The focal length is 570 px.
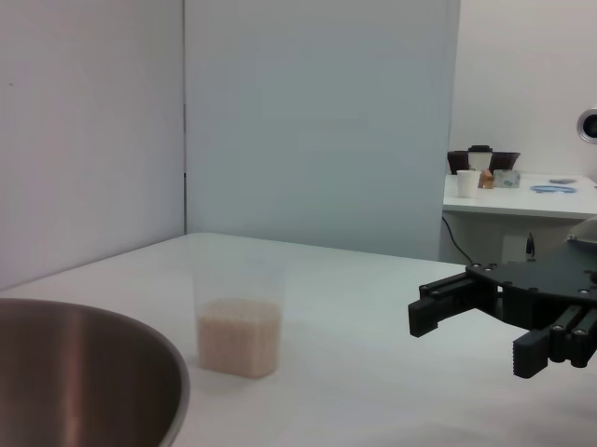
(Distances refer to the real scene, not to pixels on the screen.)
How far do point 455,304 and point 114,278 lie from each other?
42.7cm

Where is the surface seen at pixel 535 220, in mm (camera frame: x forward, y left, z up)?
(1587, -675, 16)

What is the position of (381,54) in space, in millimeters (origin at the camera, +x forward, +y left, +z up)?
(784, -123, 236)

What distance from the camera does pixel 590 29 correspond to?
2.202 metres

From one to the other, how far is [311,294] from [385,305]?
8.0 cm

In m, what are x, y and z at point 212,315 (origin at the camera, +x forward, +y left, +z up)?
(0.405, 0.057, -0.064)

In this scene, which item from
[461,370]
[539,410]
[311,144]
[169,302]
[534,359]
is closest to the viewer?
[534,359]

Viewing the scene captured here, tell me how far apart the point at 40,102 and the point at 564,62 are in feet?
7.146

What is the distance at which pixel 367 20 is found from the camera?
781 mm

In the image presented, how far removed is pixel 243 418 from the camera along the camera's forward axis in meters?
0.352

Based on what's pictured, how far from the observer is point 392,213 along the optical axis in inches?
32.37

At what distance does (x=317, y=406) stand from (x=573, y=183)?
1.978 meters

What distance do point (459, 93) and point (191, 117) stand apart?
5.920ft

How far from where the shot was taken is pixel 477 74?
2.374m

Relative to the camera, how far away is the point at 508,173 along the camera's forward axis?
1987mm

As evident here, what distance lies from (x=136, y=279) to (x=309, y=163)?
0.322 metres

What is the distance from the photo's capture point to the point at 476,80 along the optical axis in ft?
7.805

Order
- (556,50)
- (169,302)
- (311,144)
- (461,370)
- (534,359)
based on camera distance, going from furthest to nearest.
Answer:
(556,50), (311,144), (169,302), (461,370), (534,359)

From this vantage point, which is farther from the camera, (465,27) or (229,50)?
(465,27)

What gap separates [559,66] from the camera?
226.2 cm

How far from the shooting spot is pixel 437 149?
791mm

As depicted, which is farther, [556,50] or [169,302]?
[556,50]

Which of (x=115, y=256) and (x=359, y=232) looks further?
(x=359, y=232)
